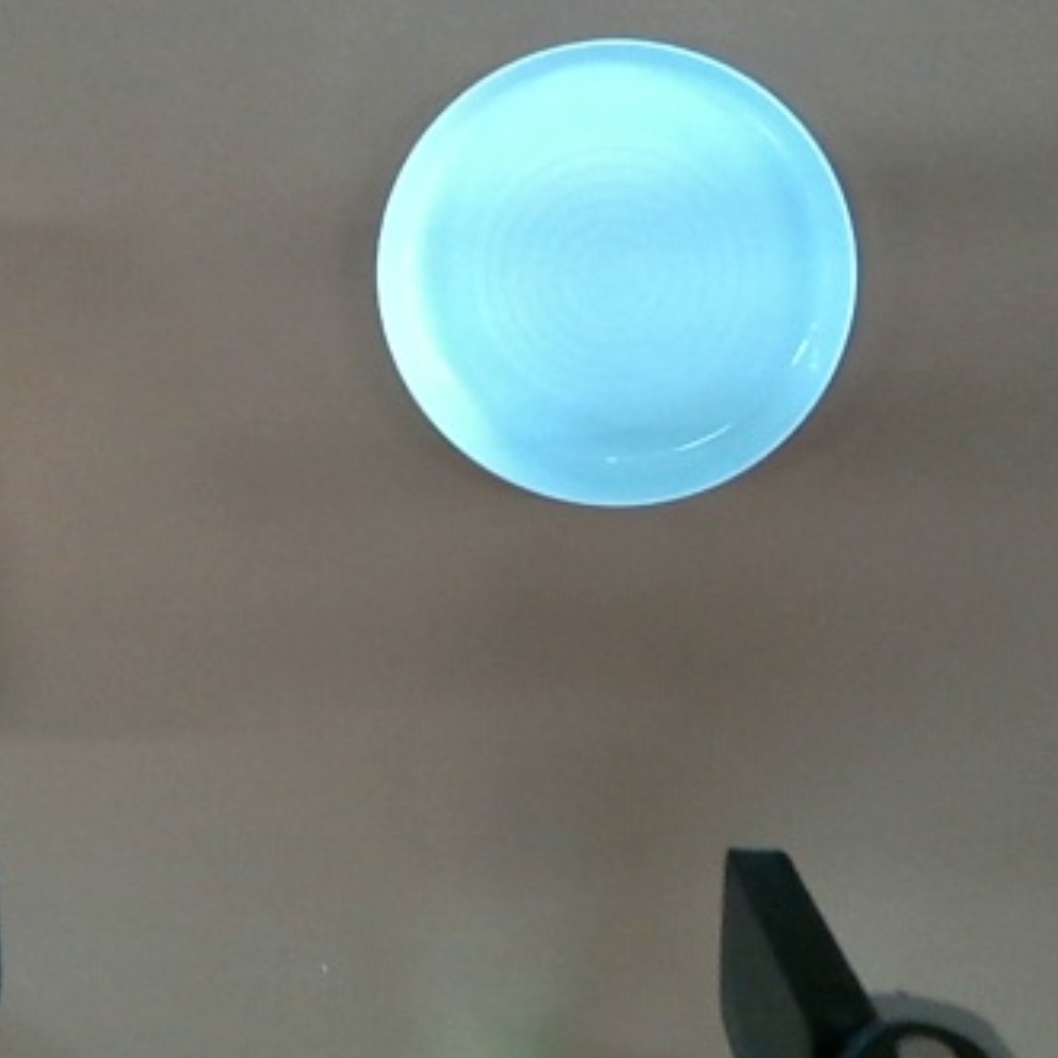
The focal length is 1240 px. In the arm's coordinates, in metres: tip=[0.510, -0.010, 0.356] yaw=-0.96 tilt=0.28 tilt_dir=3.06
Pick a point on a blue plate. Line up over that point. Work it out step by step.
Blue plate: at (615, 247)
Going straight down, the gripper lands at: (581, 290)
Offset right in the picture ~ 0.013 m
Offset up in the picture ~ 0.017 m
Picture right, in the arm's axes = (cos(yaw), sin(yaw)) = (cos(-0.96), sin(-0.96)) = (0.574, -0.819)
Picture up, in the arm's axes = (-sin(yaw), cos(yaw)) = (0.819, 0.574)
Move = offset right * picture right + offset up * picture up = 0.013 * (0.574, -0.819) + 0.017 * (0.819, 0.574) = (0.021, -0.001) m
Target = tip + move = (0.510, -0.010) + (0.021, -0.001) = (0.531, -0.011) m
Distance to move = sqrt(0.021**2 + (-0.001)**2) = 0.021 m
Lined up to begin with (within 0.02 m)? 0.021 >= 0.02, so no
